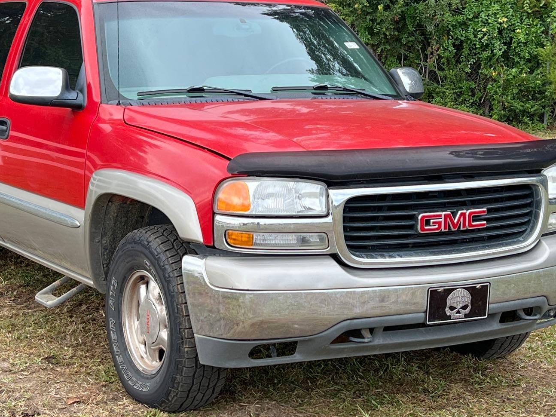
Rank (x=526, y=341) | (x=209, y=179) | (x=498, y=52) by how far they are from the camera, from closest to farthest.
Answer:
(x=209, y=179), (x=526, y=341), (x=498, y=52)

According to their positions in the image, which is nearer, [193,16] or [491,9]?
[193,16]

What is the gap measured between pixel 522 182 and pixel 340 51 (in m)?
1.64

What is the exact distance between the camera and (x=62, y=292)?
241 inches

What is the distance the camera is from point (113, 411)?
416 cm

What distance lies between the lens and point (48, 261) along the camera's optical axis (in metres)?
5.00

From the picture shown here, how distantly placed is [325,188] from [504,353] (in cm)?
181

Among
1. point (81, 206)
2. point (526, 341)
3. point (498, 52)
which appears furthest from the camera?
point (498, 52)

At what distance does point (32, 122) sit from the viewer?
16.0 feet

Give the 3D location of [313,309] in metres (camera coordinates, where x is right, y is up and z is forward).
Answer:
(0.13, -0.38, 3.58)

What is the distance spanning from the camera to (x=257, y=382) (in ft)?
14.9

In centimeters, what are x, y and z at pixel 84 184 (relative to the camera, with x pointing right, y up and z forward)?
(-90, 11, 443)

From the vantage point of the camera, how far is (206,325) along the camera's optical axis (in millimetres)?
3665

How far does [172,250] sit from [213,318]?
39 centimetres

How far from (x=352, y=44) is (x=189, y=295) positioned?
228 centimetres

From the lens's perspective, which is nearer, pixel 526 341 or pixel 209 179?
pixel 209 179

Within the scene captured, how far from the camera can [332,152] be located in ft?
12.0

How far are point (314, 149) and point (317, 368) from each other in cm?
146

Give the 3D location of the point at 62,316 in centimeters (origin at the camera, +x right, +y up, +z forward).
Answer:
(-126, -63, 560)

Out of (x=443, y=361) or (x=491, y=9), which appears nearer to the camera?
(x=443, y=361)

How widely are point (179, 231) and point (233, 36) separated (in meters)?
1.56

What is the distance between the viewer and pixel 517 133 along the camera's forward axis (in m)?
4.43

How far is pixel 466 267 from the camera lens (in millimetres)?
3866
